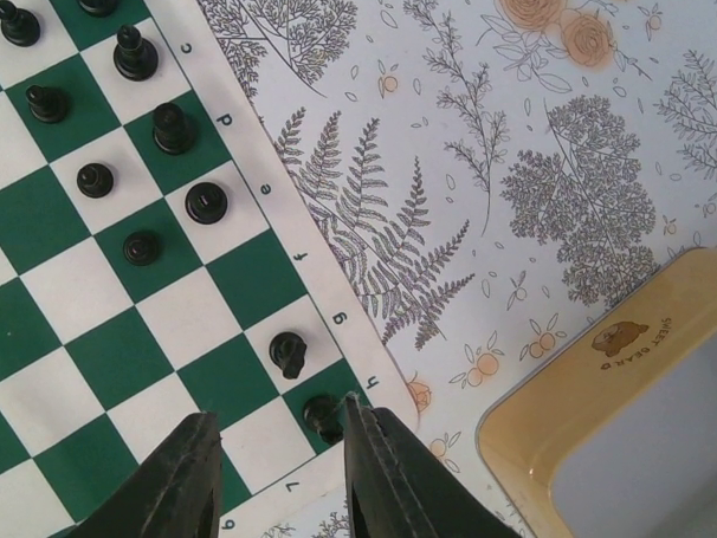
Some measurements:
Q: What advance is still needed to bring the fingertips level with the black pawn at (18, 23)?
A: 15.9 centimeters
Q: Up or down from the gripper's aim in the wrist cam: how far to the black pawn at (18, 23)?
A: up by 7.0 centimeters
Q: How far from the camera would you say the green-and-white checkered board at (0, 360) is?
A: 22.7 centimeters
